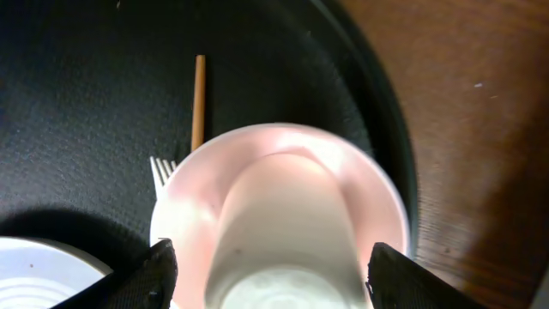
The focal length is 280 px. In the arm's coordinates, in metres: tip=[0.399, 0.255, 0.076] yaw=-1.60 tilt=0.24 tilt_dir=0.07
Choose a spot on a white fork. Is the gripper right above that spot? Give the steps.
White fork: pixel (161, 172)
Where the gripper would land: (271, 255)
Offset right in the picture ≈ -0.071 m
Offset up in the picture ≈ 0.008 m
Picture right, in the arm's axes = (cos(yaw), sin(yaw)) = (cos(-1.60), sin(-1.60)) = (-0.029, -1.000)
Picture up, in the arm's axes = (-sin(yaw), cos(yaw)) = (1.000, -0.029)
Move = offset right × picture right + offset up × picture up = -0.071 × (-0.029, -1.000) + 0.008 × (1.000, -0.029) = (0.010, 0.071) m
Target = tip + move = (0.399, 0.255) + (0.010, 0.071) = (0.409, 0.326) m
Distance to move = √(0.010² + 0.071²) = 0.072 m
Lined up (within 0.02 m)? 0.072 ≥ 0.02, so no
